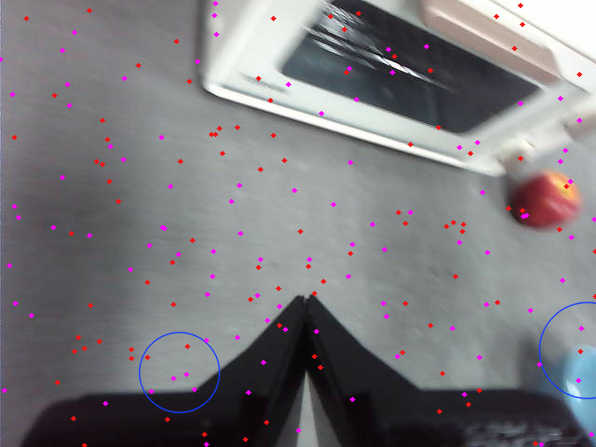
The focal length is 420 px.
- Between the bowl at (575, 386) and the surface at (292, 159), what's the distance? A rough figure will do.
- Looks like 16 in.
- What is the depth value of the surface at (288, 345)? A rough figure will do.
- Its depth is about 4 in.
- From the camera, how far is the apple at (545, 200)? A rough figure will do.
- 21 in or so.
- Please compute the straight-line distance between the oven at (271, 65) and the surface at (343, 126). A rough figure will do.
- approx 4 in
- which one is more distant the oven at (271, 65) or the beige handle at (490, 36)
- That's the oven.
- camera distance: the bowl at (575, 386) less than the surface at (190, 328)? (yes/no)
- No.
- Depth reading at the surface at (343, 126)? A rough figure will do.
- Estimated at 16 in.
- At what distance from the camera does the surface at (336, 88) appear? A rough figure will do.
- Roughly 14 in from the viewpoint.
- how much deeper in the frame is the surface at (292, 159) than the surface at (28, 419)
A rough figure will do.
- The surface at (292, 159) is 7 in farther back.
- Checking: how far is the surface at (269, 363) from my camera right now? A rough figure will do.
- About 4 in from the camera.
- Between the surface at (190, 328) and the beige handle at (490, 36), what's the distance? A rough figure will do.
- Around 11 in, point to point.
